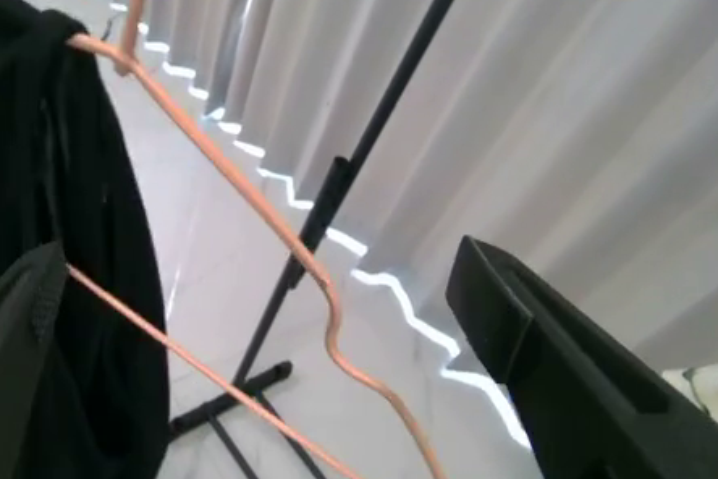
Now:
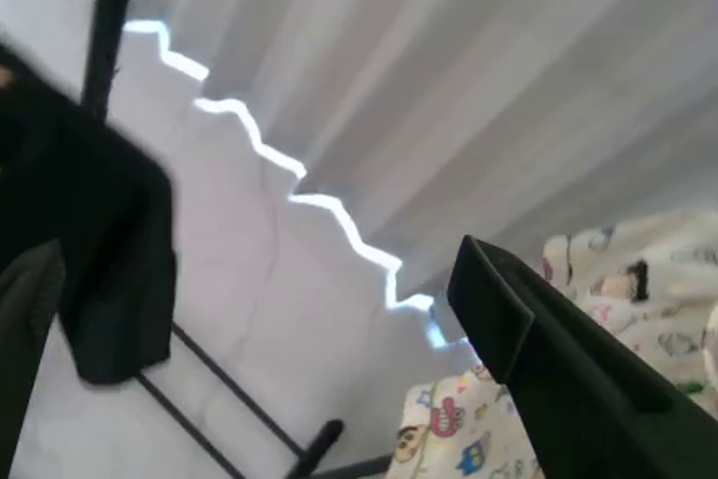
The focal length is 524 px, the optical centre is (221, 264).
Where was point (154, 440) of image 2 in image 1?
out of view
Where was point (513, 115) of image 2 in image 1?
[706, 313]
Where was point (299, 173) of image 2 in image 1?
[454, 349]
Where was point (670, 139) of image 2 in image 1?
out of view
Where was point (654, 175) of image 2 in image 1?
out of view
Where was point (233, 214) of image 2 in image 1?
[386, 380]
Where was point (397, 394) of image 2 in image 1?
out of view
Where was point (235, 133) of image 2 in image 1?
[390, 304]
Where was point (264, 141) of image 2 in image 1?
[418, 314]
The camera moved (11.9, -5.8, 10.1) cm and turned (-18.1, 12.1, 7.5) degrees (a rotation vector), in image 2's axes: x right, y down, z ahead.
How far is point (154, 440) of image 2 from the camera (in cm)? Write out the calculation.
Same point in image 1: out of view, so can't triangulate
Estimated depth ≈ 111.8 cm
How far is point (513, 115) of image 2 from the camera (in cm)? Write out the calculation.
Same point in image 1: (706, 313)
Lens distortion: too large to triangulate
Estimated depth ≈ 107.8 cm
